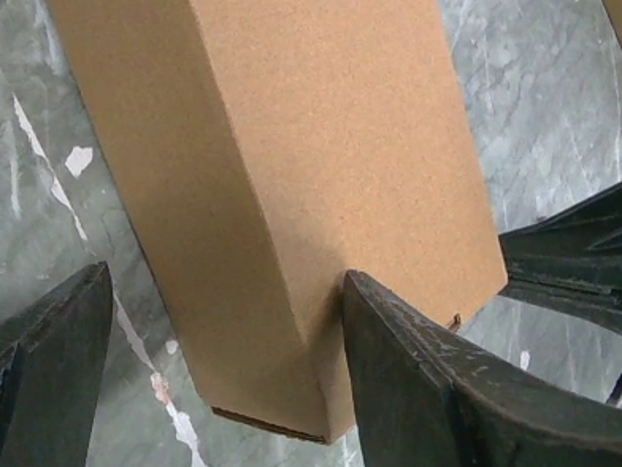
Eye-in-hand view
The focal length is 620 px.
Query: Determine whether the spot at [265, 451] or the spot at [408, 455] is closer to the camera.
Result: spot at [408, 455]
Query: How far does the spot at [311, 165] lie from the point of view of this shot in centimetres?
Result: 14.7
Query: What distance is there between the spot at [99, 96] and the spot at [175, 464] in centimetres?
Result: 10.7
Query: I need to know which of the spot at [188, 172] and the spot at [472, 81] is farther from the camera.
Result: spot at [472, 81]
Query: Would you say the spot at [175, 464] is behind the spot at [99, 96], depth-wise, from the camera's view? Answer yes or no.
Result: Yes
